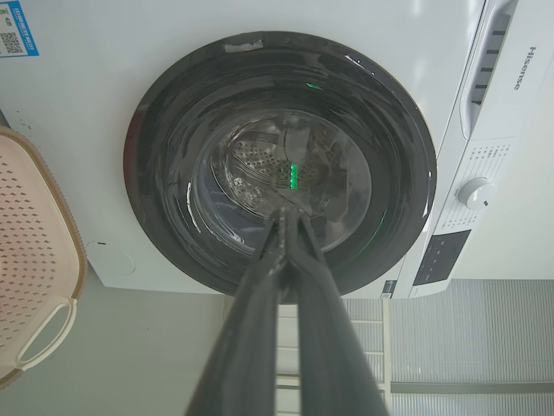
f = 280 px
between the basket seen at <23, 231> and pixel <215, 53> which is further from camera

the basket seen at <23, 231>

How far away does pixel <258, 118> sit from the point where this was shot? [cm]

43.4cm

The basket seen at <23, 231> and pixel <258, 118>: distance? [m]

0.441m

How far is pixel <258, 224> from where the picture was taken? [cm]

59.1cm

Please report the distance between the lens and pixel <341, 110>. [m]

0.391m

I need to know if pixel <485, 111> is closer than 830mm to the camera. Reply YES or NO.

YES

